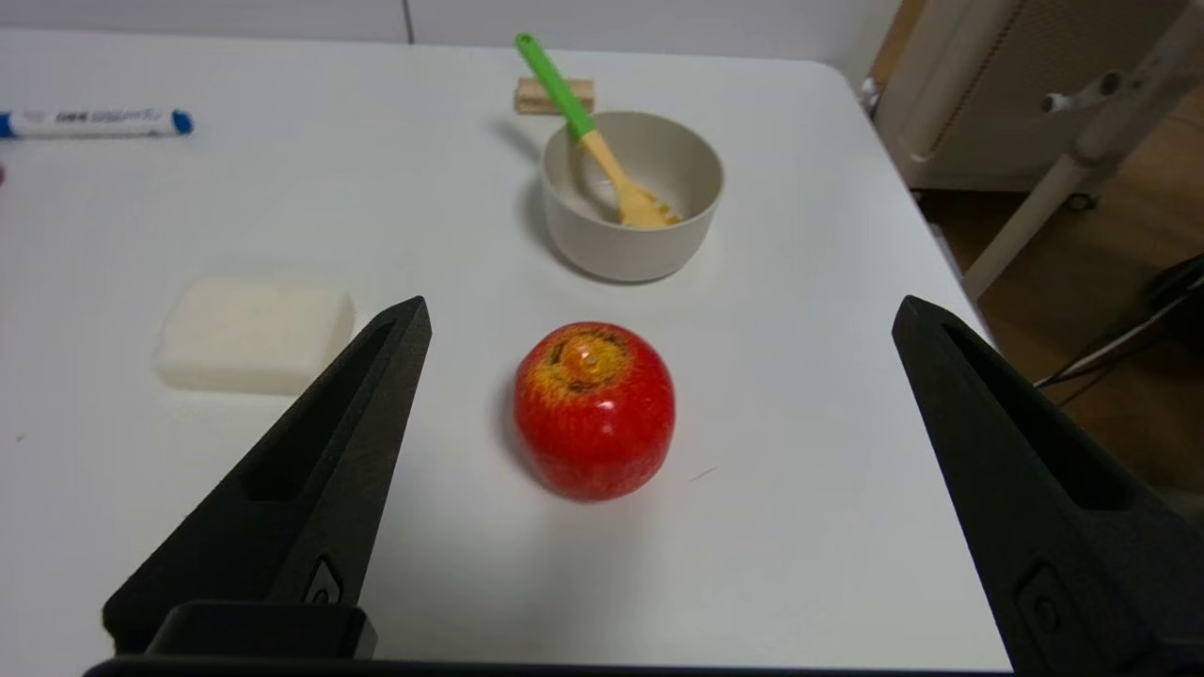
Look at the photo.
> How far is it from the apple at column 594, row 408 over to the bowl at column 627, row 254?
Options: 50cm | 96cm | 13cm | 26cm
13cm
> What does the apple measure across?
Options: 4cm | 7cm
7cm
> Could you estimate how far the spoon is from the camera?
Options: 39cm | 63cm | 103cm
39cm
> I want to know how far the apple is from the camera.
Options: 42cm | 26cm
26cm
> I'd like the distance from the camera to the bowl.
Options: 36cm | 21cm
36cm
